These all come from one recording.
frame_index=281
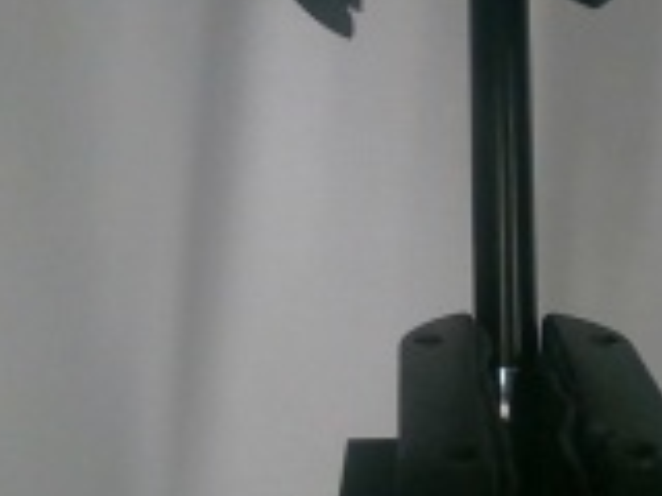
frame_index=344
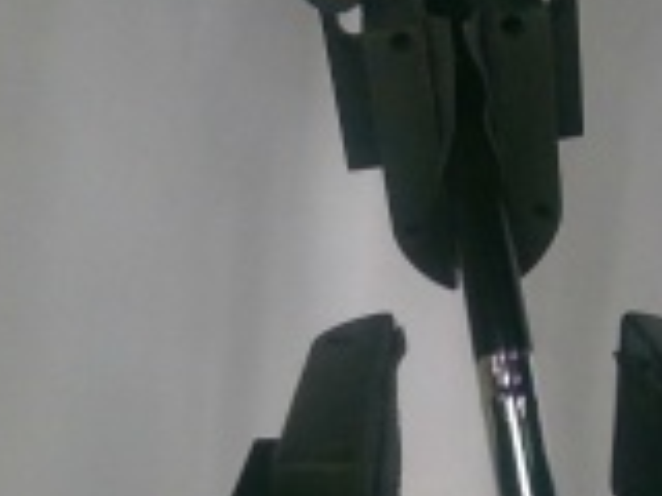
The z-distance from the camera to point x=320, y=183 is 20.9 centimeters.
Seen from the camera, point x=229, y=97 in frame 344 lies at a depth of 21.1 centimeters.
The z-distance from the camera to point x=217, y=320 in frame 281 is 20.5 centimeters.
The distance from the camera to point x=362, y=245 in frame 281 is 20.4 centimeters.
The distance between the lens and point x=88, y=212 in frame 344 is 21.1 centimeters.
